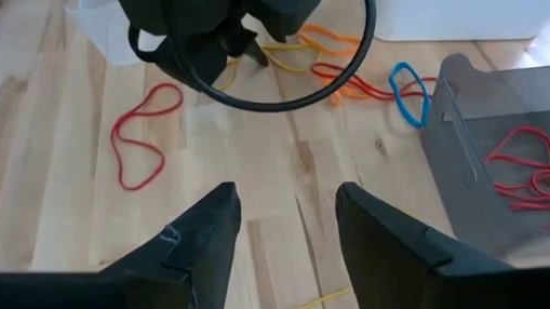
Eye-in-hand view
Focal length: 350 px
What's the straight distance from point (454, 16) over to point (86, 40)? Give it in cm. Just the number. 41.3
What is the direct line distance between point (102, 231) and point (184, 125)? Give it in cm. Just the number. 11.9
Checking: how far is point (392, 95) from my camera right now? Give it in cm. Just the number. 34.1
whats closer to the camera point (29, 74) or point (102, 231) point (102, 231)
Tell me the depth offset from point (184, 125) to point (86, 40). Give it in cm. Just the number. 7.5
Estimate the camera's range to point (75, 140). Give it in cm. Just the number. 33.8
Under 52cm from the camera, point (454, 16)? Yep
